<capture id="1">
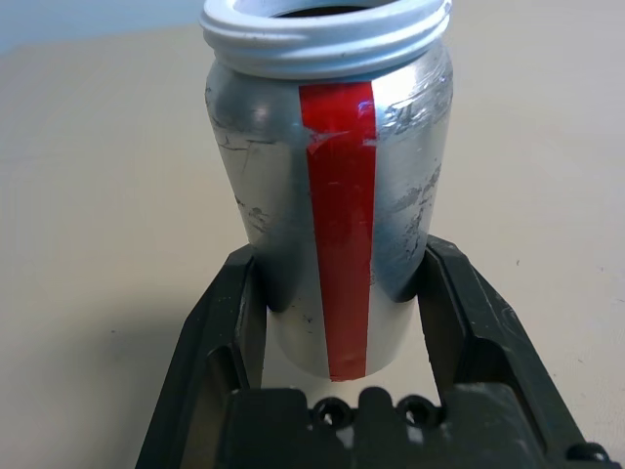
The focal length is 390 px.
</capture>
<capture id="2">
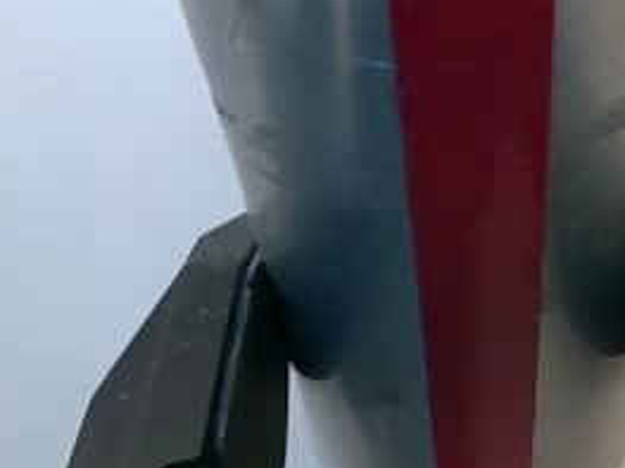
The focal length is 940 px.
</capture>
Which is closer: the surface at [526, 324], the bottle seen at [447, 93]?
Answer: bottle seen at [447, 93]
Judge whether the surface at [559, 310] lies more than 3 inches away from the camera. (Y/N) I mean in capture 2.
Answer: Y
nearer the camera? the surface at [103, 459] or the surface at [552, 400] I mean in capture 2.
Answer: surface at [103, 459]
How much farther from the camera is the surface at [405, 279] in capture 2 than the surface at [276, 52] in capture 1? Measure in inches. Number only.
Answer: 1.1
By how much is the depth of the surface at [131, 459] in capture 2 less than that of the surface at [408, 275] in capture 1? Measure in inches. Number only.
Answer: 0.9
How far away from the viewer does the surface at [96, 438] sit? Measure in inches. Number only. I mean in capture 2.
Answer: 3.3
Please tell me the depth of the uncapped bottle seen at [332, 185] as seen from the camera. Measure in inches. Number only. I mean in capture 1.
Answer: 2.9
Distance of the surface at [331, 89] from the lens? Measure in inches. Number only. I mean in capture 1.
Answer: 2.6
